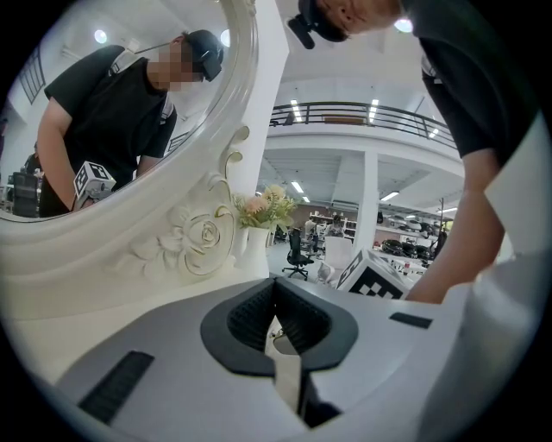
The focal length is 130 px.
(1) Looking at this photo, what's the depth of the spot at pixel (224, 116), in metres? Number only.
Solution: 0.19
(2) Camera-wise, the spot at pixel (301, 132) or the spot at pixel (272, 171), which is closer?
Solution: spot at pixel (301, 132)
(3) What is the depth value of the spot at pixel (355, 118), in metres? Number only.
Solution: 1.98
